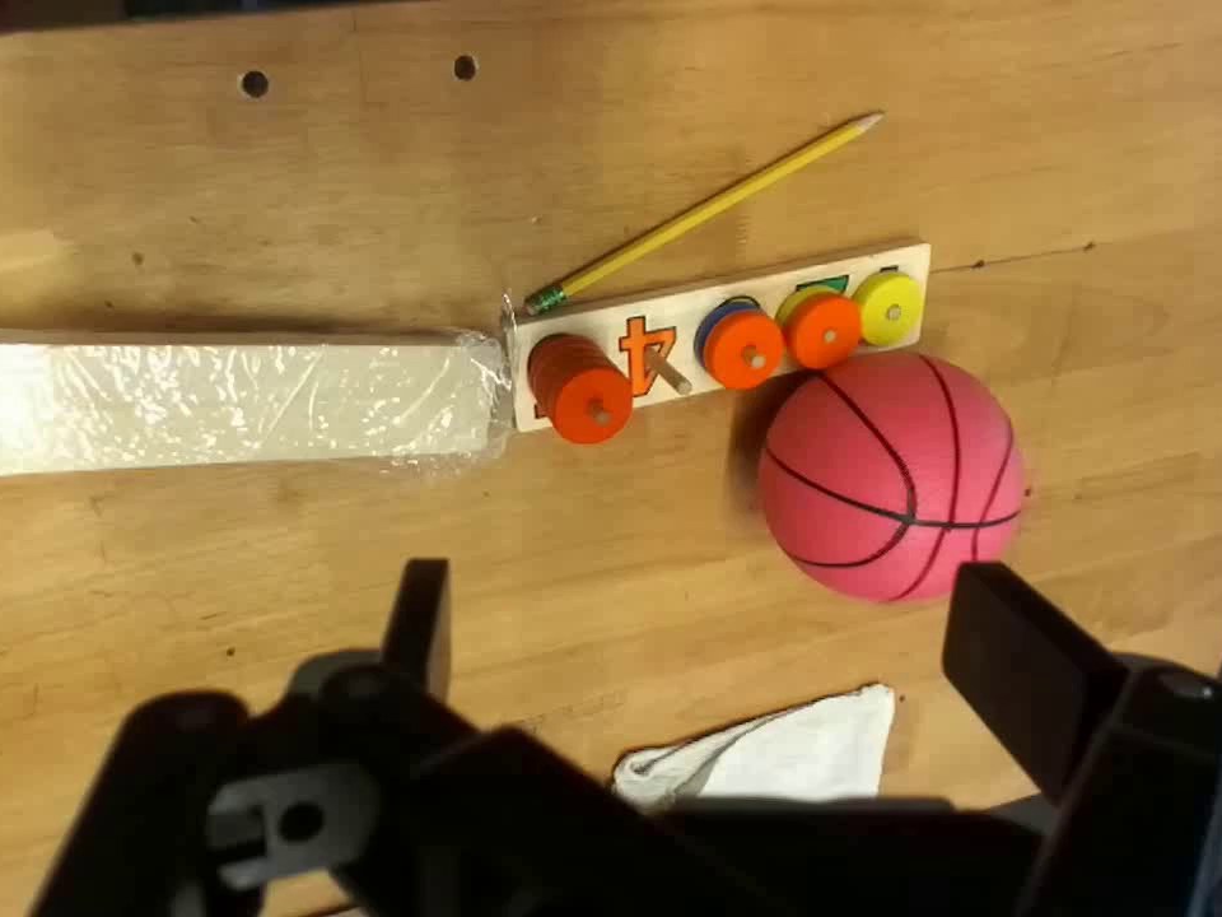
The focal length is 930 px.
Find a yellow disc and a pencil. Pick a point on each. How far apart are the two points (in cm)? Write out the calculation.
Yellow disc: at (890, 306), depth ≈ 45.0 cm
Pencil: at (714, 210), depth ≈ 41.5 cm
Difference in the image plane ≈ 9.9 cm
Depth difference = 45.0 − 41.5 = 3.5 cm
Distance = √(difference in the image plane² + depth difference²) = √(9.9² + 3.5²) = 10.5 cm
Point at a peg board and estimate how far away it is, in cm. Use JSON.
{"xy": [689, 302], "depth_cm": 42.6}
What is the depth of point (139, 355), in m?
0.347
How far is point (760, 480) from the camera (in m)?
0.457
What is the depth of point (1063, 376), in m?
0.534
